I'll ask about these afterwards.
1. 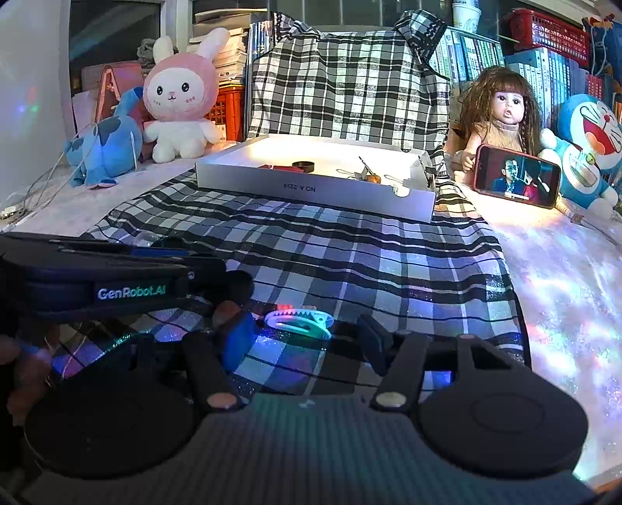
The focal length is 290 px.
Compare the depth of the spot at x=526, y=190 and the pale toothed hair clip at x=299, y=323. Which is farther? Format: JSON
{"result": "spot at x=526, y=190"}
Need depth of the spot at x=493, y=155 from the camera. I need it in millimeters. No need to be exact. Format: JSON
{"result_mm": 366}
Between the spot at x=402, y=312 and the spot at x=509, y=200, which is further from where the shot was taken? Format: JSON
{"result": "spot at x=509, y=200"}
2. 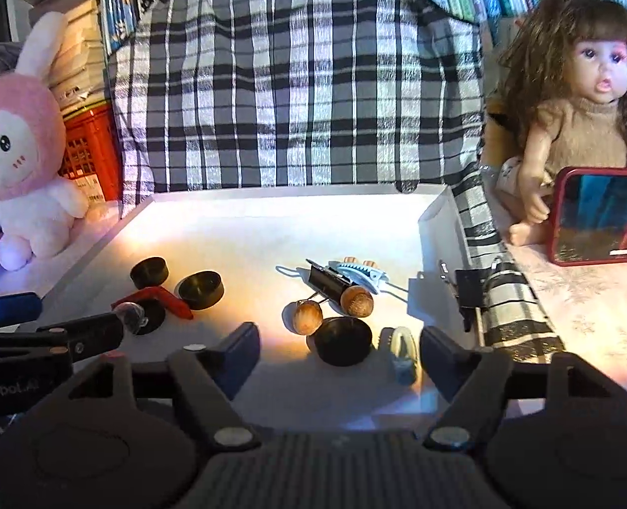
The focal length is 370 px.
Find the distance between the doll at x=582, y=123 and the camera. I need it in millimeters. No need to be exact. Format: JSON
{"result_mm": 253}
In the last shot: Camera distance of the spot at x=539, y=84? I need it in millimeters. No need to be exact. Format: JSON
{"result_mm": 257}
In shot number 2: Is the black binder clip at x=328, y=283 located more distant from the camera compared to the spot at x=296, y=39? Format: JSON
{"result": false}
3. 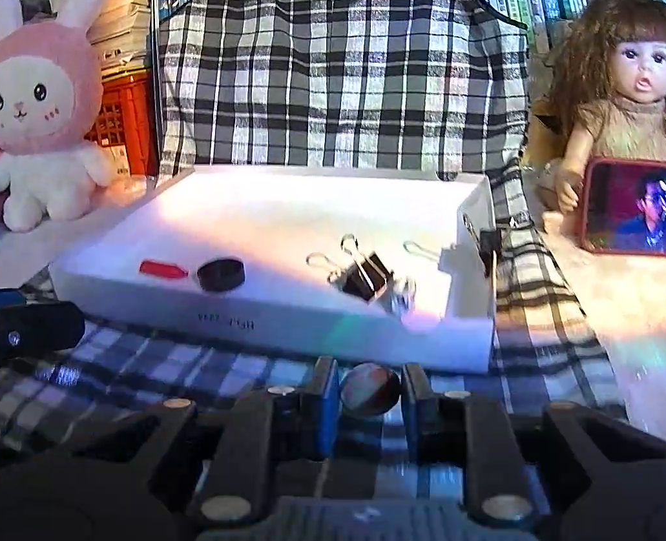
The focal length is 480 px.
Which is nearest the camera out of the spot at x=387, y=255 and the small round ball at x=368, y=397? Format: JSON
{"result": "small round ball at x=368, y=397"}
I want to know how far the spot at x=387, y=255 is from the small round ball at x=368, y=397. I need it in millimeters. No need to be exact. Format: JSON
{"result_mm": 239}
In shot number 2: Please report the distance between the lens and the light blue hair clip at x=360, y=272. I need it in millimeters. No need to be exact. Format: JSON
{"result_mm": 252}
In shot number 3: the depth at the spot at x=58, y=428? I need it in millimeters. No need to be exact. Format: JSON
{"result_mm": 221}
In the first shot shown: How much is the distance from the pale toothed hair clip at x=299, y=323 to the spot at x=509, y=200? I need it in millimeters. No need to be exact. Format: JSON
{"result_mm": 409}
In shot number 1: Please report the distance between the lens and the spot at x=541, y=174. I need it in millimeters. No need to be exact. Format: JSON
{"result_mm": 347}
